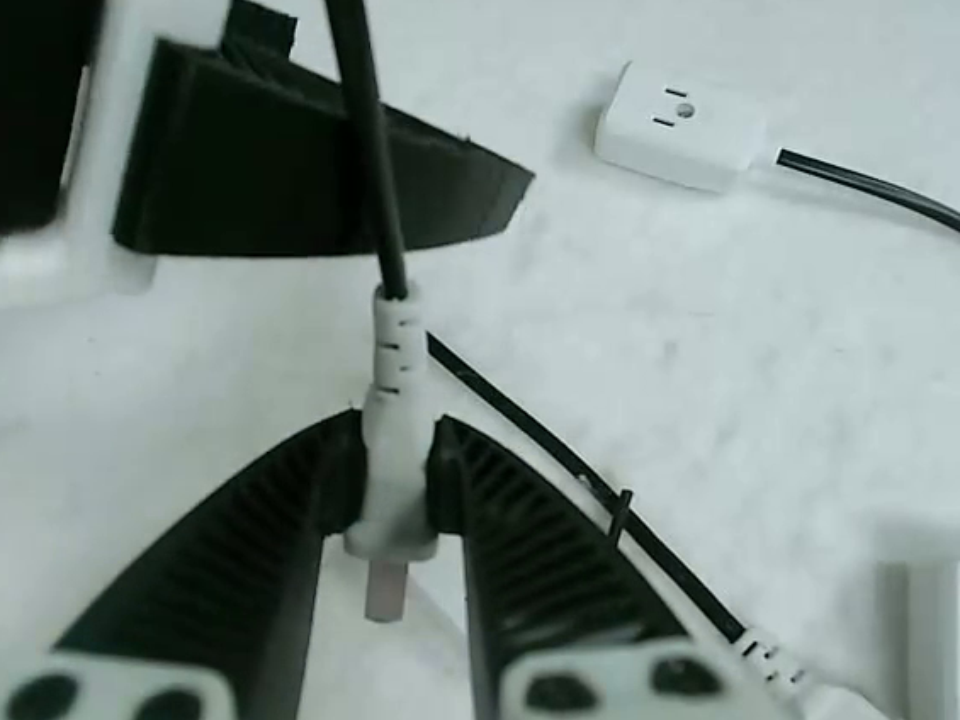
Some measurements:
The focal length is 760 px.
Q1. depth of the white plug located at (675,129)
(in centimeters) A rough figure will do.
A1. 25 centimeters

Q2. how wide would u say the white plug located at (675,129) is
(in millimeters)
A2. 37 millimeters

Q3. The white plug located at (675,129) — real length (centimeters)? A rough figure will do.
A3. 5 centimeters

